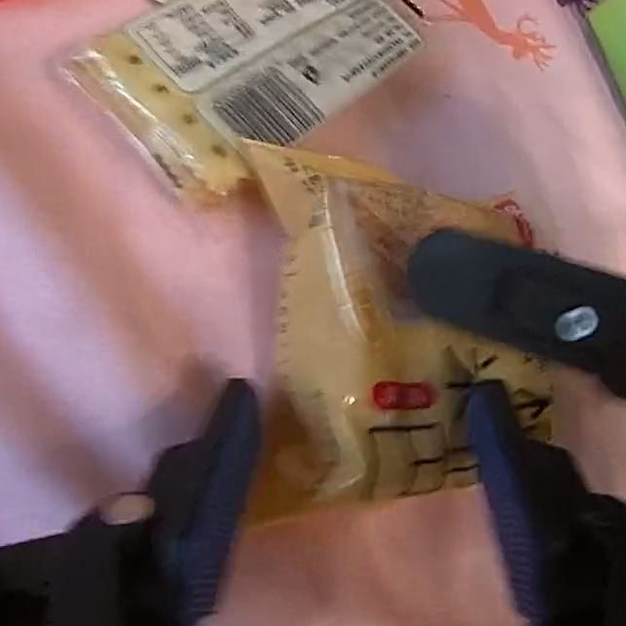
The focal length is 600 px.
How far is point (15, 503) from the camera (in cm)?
9.5
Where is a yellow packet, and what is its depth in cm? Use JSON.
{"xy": [376, 381], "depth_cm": 11.7}
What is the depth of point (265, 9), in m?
0.161
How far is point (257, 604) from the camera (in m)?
0.111
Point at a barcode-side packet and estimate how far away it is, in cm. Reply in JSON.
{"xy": [263, 55], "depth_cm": 15.4}
